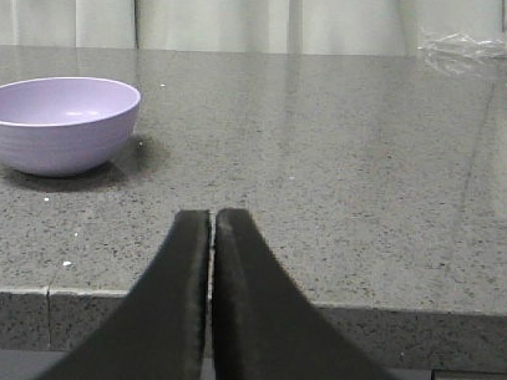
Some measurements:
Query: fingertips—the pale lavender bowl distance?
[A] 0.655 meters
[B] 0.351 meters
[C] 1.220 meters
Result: [B]
